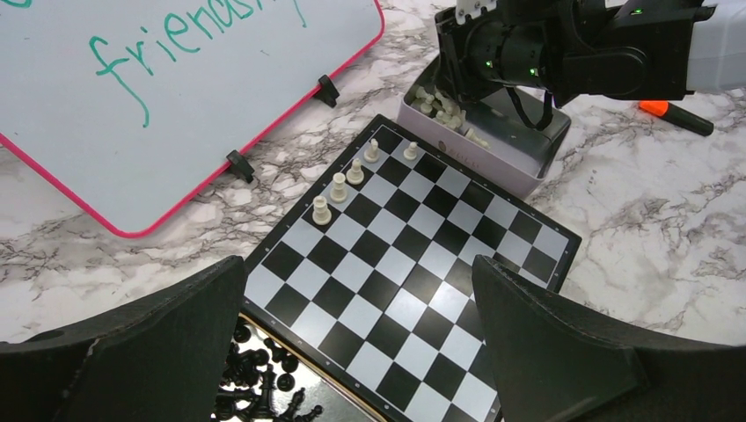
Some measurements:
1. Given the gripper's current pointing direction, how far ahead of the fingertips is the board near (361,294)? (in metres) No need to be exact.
~0.10 m
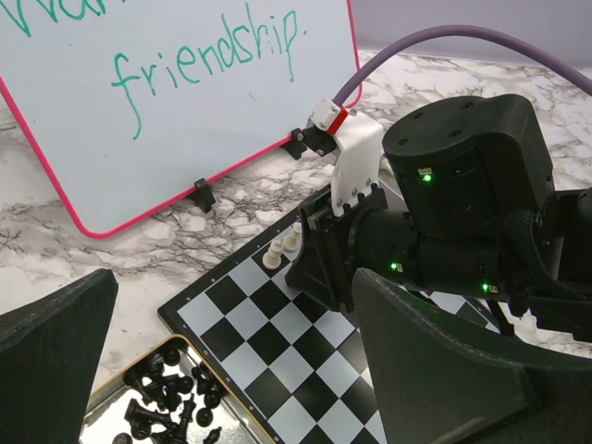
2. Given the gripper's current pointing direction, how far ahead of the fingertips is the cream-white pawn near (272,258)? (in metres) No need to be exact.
~0.16 m
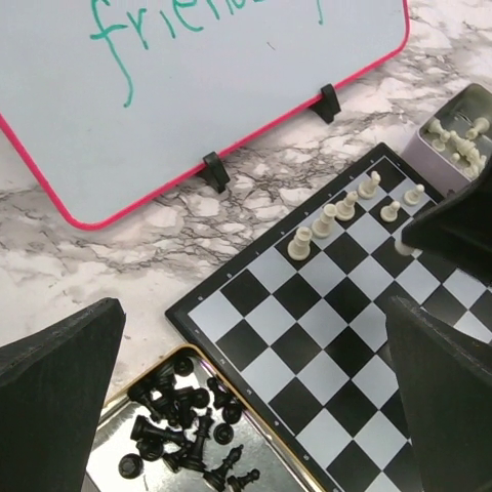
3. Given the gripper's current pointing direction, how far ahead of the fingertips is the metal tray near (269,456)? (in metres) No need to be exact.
~0.02 m
